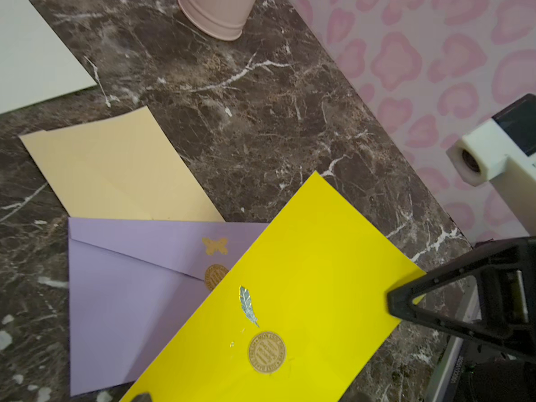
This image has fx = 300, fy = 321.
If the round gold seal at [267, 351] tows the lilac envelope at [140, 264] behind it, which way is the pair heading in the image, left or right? right
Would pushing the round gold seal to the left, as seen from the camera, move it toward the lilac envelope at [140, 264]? yes
